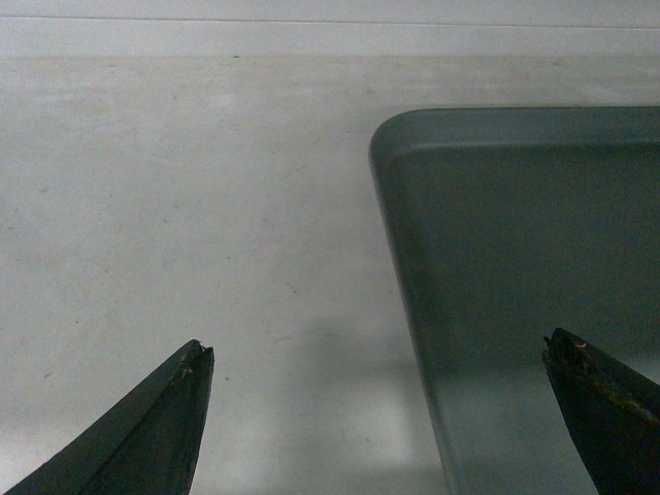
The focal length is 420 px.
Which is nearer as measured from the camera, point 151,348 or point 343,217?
point 151,348

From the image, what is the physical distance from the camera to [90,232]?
172 millimetres

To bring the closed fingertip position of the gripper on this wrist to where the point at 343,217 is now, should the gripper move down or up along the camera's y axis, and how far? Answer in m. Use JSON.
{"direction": "up", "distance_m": 0.040}

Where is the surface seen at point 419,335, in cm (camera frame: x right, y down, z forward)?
(2.9, 2.8, 14.6)

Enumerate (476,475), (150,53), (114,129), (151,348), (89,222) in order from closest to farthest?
(476,475) → (151,348) → (89,222) → (114,129) → (150,53)

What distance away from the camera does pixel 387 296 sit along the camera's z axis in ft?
0.529

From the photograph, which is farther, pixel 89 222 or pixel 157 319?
pixel 89 222

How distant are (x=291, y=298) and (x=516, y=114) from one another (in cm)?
15.1

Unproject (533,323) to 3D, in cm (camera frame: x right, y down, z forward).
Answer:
(7.3, 2.5, 15.4)

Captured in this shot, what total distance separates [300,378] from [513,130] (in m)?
0.166

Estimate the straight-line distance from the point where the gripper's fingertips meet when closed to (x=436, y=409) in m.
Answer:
0.046

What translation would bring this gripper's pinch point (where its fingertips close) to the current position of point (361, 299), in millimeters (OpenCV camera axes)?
(1, -6, 59)

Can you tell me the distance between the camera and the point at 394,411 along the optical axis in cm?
13.5

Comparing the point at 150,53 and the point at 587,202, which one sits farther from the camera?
the point at 150,53

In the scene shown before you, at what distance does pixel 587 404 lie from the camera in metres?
0.085

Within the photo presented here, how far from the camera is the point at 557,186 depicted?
0.202m

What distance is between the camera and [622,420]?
0.250 ft

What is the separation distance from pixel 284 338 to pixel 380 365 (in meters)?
0.035

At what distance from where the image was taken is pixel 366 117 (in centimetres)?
23.2

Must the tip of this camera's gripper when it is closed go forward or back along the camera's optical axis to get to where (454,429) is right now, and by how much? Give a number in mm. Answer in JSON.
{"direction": "forward", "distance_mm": 26}

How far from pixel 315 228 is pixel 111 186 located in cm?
9.5

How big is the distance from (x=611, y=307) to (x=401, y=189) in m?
0.097

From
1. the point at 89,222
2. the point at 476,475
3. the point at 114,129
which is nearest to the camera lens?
the point at 476,475

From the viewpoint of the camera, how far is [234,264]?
166 millimetres

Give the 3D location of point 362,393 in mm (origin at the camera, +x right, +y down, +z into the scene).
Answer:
(9, 46, 138)

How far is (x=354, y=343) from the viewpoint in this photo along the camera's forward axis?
5.84 inches
